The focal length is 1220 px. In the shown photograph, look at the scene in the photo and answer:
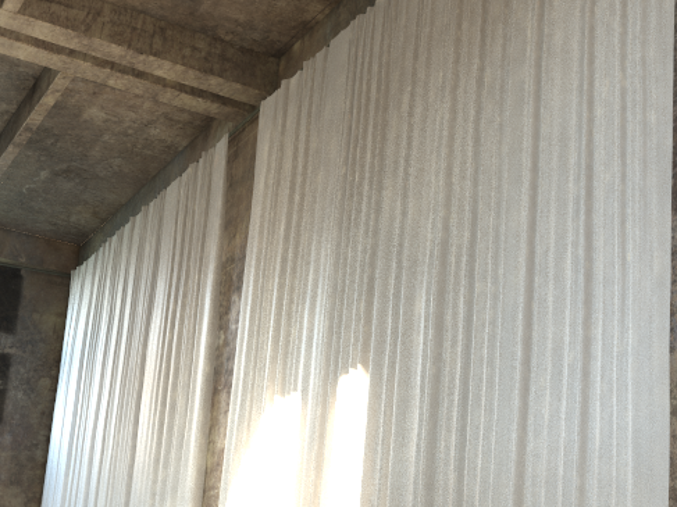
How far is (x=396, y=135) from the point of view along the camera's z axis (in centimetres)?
1259

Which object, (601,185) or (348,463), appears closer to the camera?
(601,185)

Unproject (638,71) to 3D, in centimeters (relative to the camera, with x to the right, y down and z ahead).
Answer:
(222, -133, 921)

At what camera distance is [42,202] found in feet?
73.0

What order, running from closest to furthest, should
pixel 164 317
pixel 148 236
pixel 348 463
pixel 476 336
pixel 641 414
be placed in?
pixel 641 414, pixel 476 336, pixel 348 463, pixel 164 317, pixel 148 236

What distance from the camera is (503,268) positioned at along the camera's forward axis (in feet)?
33.4

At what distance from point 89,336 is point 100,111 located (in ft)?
15.3

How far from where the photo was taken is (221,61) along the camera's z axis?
53.1ft

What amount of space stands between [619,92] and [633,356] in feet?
6.96

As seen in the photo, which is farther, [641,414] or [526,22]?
[526,22]

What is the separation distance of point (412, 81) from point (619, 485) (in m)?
5.53

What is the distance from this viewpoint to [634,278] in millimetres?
8686

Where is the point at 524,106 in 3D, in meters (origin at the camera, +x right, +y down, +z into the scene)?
(1.58, -1.24, 10.58)

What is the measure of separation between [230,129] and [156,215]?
2452 millimetres

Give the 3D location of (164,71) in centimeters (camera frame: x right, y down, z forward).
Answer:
(-223, -231, 1604)

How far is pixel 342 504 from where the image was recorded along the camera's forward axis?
11754 mm

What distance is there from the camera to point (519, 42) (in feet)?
35.6

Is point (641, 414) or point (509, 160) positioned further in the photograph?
point (509, 160)

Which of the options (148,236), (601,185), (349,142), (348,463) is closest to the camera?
(601,185)

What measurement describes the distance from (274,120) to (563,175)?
21.8 ft

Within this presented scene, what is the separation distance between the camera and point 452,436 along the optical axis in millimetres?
10321

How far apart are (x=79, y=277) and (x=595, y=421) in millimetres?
15978

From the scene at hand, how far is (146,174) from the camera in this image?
20651 mm
